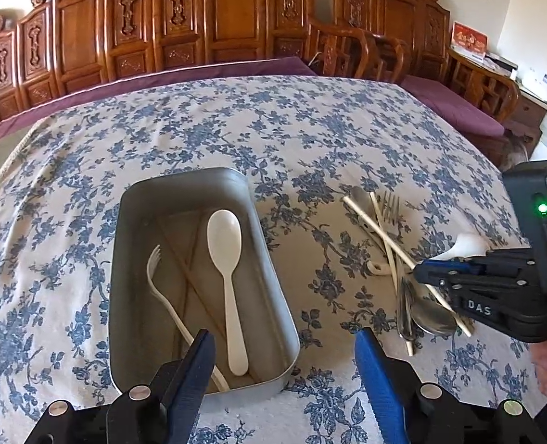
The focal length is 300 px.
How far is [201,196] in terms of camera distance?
306mm

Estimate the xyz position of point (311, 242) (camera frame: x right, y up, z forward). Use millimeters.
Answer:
(39, -21, 299)

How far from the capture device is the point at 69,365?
0.187 m

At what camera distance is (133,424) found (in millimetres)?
57

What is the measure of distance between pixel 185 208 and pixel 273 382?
0.695ft

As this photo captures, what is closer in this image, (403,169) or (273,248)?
(273,248)

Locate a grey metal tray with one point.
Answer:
[279,300]

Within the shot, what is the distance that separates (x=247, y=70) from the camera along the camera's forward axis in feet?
3.493

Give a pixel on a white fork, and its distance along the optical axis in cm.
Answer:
[179,322], 21.9 cm

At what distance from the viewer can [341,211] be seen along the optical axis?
33.4 cm

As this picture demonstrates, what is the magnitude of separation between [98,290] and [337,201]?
0.280m

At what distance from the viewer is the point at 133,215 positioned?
0.268 metres

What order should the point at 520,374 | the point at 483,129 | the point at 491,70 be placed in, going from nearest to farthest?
the point at 520,374 < the point at 483,129 < the point at 491,70

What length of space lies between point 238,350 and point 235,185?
0.529 feet

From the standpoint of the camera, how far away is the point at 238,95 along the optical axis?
1.884 ft

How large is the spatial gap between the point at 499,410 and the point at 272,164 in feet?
1.219

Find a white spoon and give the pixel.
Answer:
[227, 265]

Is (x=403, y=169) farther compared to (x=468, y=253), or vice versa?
(x=403, y=169)

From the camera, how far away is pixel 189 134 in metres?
0.448

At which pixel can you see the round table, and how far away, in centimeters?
(46, 203), 33.2 centimeters

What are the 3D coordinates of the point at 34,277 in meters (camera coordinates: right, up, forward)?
(-0.265, -0.049, 0.244)
